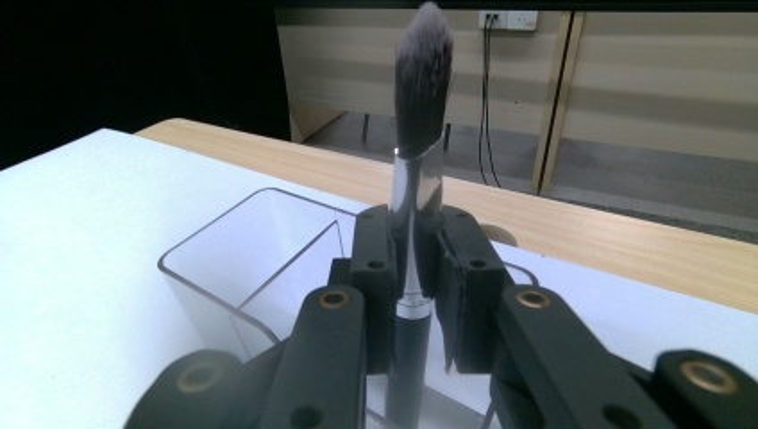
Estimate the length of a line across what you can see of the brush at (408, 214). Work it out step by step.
Real size ≈ 1.1 cm
Edges: (390, 213), (436, 216)
Size in the image = √((436 - 390)² + (216 - 213)²) = 46 px
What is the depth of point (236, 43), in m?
1.241
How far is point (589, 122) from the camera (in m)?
1.252
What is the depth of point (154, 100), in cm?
130.0
